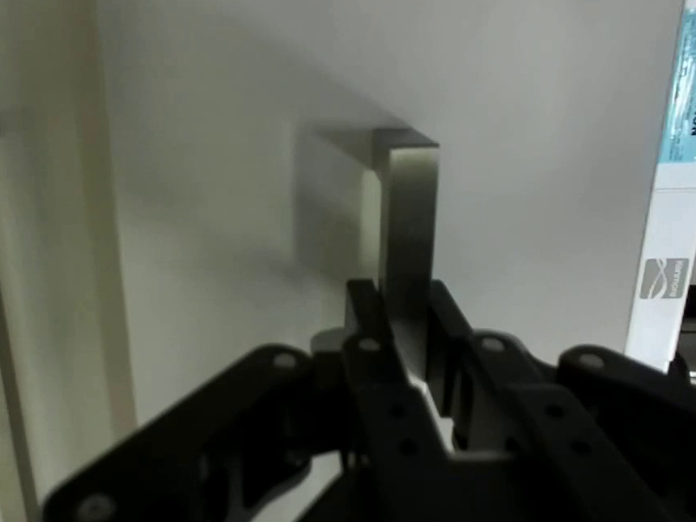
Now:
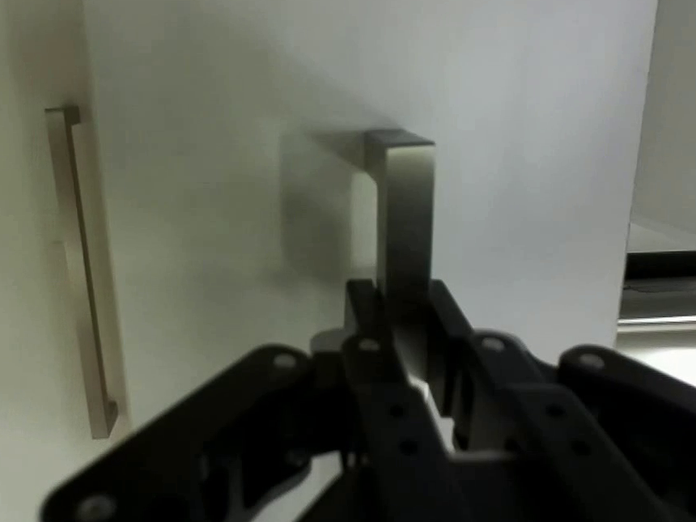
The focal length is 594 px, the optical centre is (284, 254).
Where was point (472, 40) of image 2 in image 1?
out of view
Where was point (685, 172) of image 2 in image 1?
out of view
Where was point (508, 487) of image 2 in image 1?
on the gripper
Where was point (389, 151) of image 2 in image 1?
moved
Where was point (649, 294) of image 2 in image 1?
out of view
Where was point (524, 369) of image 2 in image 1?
on the gripper
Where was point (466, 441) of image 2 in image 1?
on the gripper
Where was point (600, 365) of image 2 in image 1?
on the gripper
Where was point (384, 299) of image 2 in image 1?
on the gripper
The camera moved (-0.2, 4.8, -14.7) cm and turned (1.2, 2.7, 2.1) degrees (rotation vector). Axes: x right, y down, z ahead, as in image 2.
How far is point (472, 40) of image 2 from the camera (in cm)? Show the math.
Same point in image 1: out of view, so can't triangulate
Estimated depth ≈ 17.7 cm
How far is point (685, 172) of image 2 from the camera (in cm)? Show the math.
Same point in image 1: out of view, so can't triangulate
Estimated depth ≈ 87.5 cm
